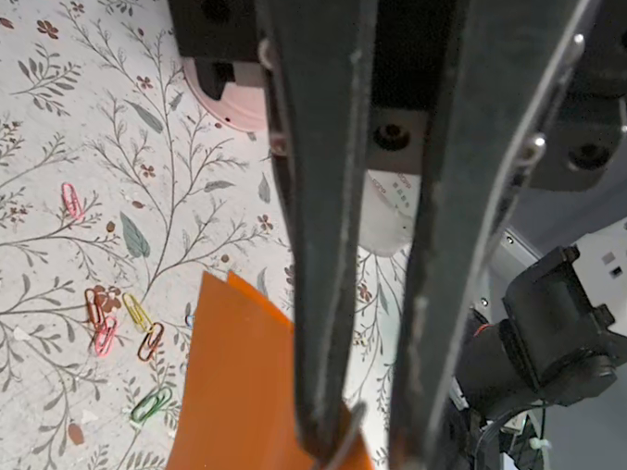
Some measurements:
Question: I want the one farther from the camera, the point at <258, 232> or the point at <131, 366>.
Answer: the point at <258, 232>

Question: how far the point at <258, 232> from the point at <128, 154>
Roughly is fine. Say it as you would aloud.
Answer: eleven centimetres

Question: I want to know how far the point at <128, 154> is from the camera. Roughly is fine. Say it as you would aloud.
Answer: forty-three centimetres

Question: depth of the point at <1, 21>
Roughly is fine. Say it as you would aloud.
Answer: forty-one centimetres

